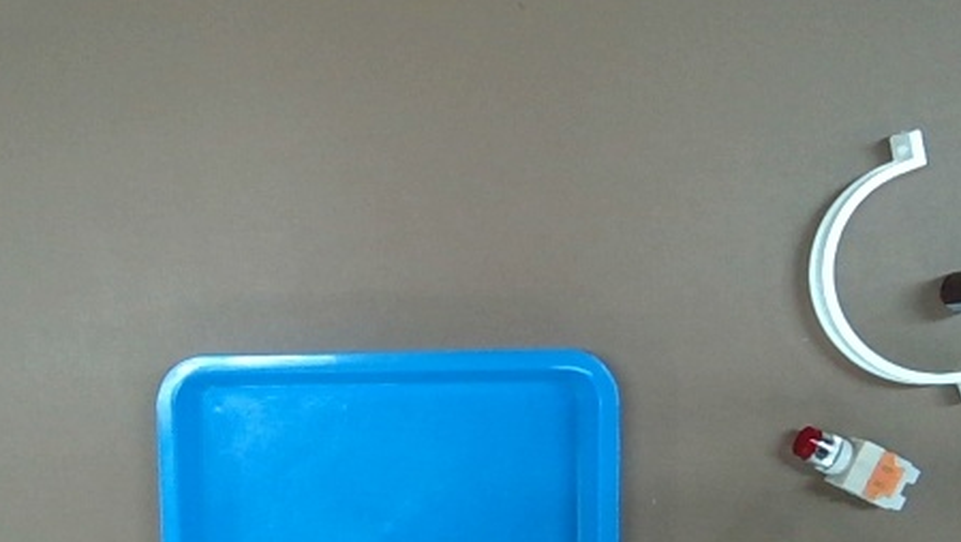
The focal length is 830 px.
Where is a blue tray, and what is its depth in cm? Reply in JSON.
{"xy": [390, 525], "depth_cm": 63.1}
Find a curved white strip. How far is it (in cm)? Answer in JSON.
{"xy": [908, 146], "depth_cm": 57.4}
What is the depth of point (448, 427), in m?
0.624
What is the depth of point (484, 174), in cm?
61.5
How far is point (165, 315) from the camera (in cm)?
63.7
